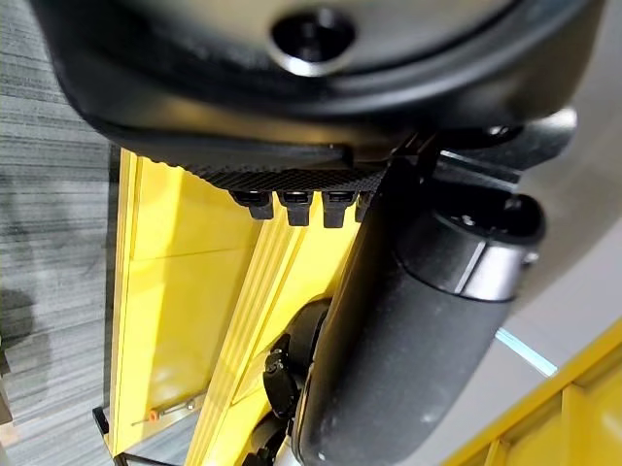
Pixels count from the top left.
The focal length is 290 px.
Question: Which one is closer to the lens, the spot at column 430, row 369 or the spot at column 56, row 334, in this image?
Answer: the spot at column 430, row 369

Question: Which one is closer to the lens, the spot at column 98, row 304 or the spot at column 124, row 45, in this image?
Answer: the spot at column 124, row 45

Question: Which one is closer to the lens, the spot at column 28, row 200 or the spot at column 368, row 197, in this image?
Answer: the spot at column 368, row 197

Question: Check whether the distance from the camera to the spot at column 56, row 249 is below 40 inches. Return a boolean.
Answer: true

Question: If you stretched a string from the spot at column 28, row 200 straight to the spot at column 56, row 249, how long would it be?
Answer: 5.5 inches

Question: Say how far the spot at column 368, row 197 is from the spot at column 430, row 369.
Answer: 3.5 inches

